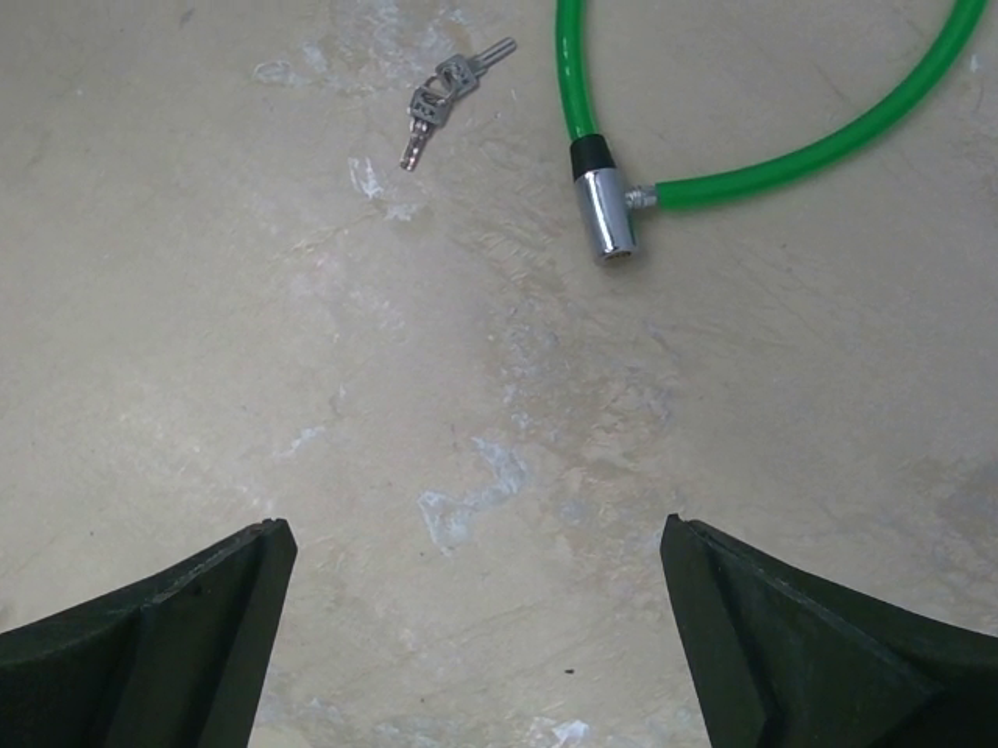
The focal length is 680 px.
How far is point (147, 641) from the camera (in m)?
0.084
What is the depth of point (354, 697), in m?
0.329
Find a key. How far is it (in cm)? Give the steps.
Location: (462, 69)
Edge pixels: (443, 85), (513, 41)
Size in the image = √((513 − 443)² + (85 − 41)²) = 83 px
Real size ≈ 4.1 cm
Depth = focal length × real size ÷ size in the image = 680 × 4.1 ÷ 83 = 33.6 cm
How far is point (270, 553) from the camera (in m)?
0.135
